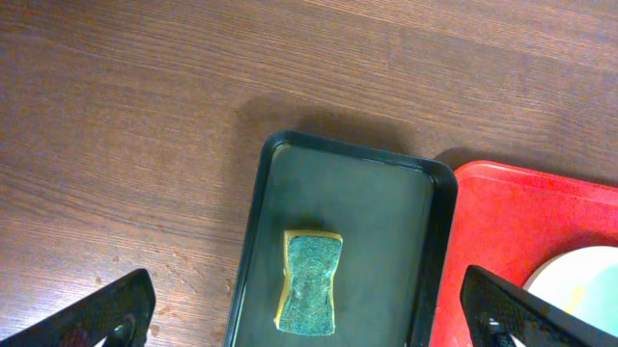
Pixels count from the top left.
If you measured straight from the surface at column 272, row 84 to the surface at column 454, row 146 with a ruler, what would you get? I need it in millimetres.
My estimate is 209 mm.

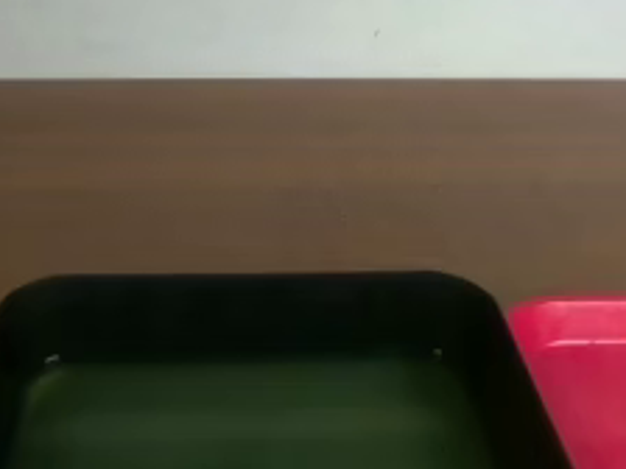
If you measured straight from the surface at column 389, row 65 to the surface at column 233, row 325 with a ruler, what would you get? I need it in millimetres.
My estimate is 328 mm.

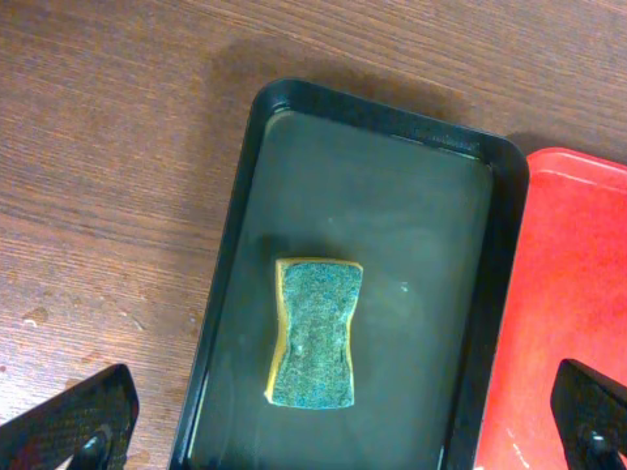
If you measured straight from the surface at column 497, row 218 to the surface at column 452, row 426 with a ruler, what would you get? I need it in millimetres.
My estimate is 153 mm.

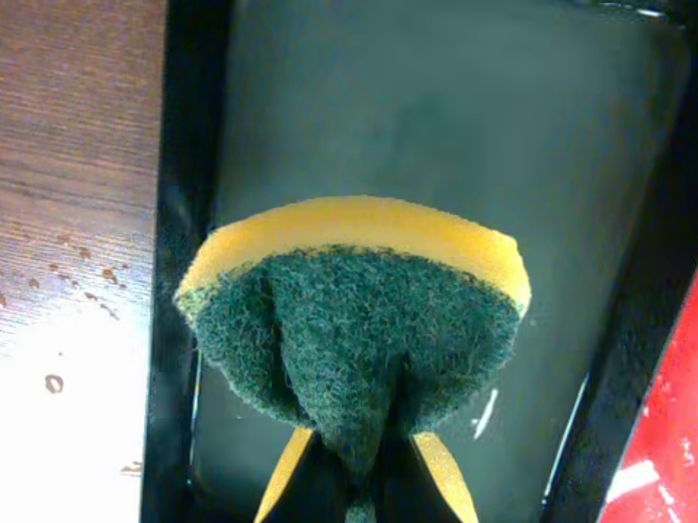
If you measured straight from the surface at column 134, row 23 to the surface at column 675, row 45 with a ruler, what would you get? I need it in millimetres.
My estimate is 213 mm.

